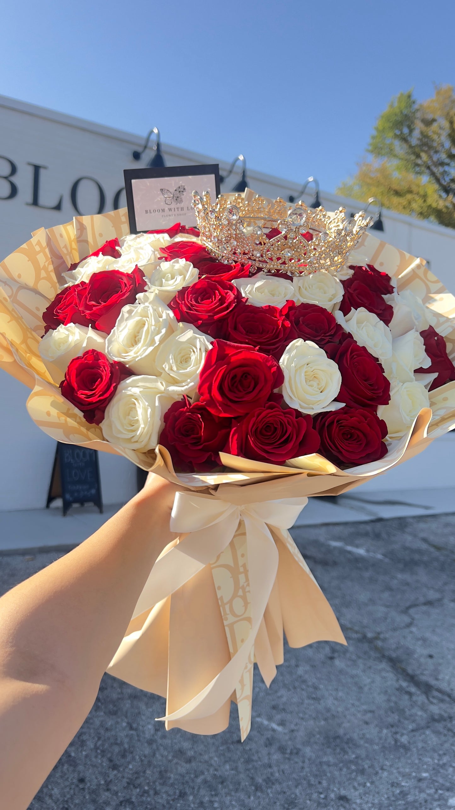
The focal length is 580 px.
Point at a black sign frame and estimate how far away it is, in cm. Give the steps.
Position in the image: (162, 177)
Edge pixels: (126, 198), (217, 164)
Span in pixels = √((217 - 126)² + (198 - 164)²) = 97 px
Actual span ≈ 10.0 cm
Distance from the camera = focal length × actual span / span in pixels = 580 × 10.0 / 97 = 59.8 cm
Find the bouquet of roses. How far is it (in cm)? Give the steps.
Position in the image: (240, 354)
Edge pixels: (45, 331), (450, 380)
Span in pixels = √((450 - 45)² + (380 - 331)²) = 408 px
Actual span ≈ 31.6 cm
Distance from the camera = focal length × actual span / span in pixels = 580 × 31.6 / 408 = 44.9 cm
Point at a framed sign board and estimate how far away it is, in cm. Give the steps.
Position in the image: (167, 194)
Edge pixels: (128, 209), (218, 176)
Span in pixels = √((218 - 128)² + (209 - 176)²) = 96 px
Actual span ≈ 10.1 cm
Distance from the camera = focal length × actual span / span in pixels = 580 × 10.1 / 96 = 61.0 cm
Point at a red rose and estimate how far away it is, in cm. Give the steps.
Position in the image: (274, 435)
Edge pixels: (229, 437), (316, 433)
Span in pixels = √((316 - 229)² + (437 - 433)²) = 87 px
Actual span ≈ 6.1 cm
Distance from the camera = focal length × actual span / span in pixels = 580 × 6.1 / 87 = 40.7 cm
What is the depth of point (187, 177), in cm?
60.3
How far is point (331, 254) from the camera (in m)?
0.534
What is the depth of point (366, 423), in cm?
42.6
